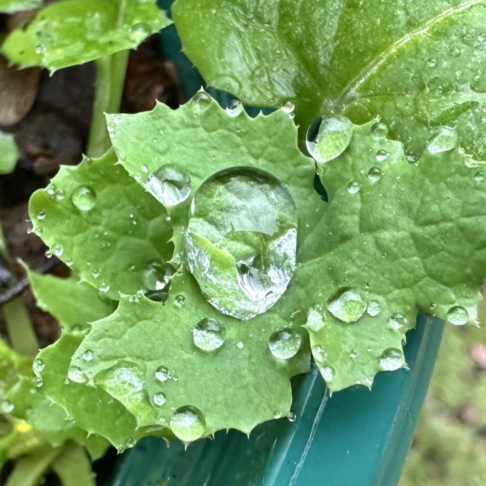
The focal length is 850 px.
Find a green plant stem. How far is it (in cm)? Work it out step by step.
Location: (106, 99)
Edge pixels: (94, 156), (116, 52)
Apparent span = √((116 - 94)² + (156 - 52)²) = 106 px
True span ≈ 1.2 cm
Distance = focal length · true span / apparent span = 850 · 1.2 / 106 = 9.6 cm
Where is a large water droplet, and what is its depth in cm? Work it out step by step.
Location: (242, 241)
Edge pixels: (240, 319), (243, 168)
Apparent span = √((243 - 240)² + (319 - 168)²) = 151 px
True span ≈ 1.3 cm
Distance = focal length · true span / apparent span = 850 · 1.3 / 151 = 7.3 cm
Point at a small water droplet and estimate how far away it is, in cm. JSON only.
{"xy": [328, 138], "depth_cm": 7.6}
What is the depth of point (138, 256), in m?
0.080
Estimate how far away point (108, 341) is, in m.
0.070
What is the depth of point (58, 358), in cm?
8.0
